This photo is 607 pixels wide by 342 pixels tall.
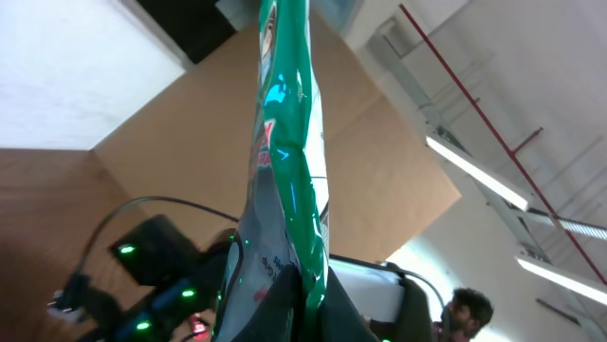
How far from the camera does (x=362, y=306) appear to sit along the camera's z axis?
0.37m

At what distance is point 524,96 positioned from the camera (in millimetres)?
2330

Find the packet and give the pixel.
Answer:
[288, 162]

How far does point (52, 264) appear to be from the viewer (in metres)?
0.48

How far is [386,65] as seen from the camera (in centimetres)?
270.3

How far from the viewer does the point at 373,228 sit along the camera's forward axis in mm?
831

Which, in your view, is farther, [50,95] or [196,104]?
[196,104]

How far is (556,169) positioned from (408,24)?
1673 millimetres

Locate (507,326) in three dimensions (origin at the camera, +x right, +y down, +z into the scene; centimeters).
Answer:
(199.9, 154.0, 301.6)

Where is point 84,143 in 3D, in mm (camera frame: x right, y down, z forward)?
(-536, -65, 739)

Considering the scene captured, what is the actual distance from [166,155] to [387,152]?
22.64 inches

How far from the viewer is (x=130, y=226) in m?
0.70

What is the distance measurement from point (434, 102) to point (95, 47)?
2.60 meters

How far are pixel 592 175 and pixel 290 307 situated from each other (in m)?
3.19

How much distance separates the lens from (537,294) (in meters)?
3.03

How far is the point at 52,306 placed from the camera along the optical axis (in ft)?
1.15

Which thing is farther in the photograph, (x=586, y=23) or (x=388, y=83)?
(x=388, y=83)

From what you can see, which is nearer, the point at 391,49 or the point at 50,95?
the point at 50,95
